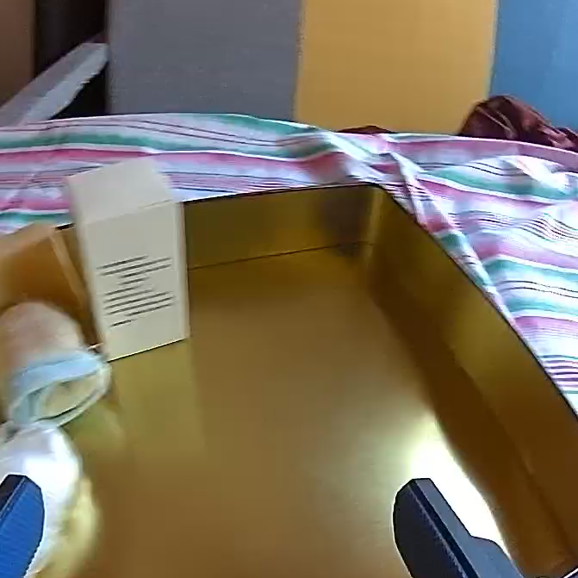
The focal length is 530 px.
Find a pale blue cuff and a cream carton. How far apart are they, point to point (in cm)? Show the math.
Pale blue cuff: at (43, 369), depth ≈ 24.9 cm
Cream carton: at (130, 258), depth ≈ 26.5 cm
Gap across the image ≈ 6.9 cm
Depth gap = 26.5 − 24.9 = 1.6 cm
Straight-line distance = √(gap across the image² + depth gap²) = √(6.9² + 1.6²) = 7.1 cm
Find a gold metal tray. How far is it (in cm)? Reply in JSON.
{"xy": [496, 336], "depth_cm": 25.4}
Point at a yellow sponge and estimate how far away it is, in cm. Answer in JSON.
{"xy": [9, 267], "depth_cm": 28.5}
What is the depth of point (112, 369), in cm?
29.9
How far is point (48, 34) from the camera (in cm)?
97.8
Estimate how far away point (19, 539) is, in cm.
9.9
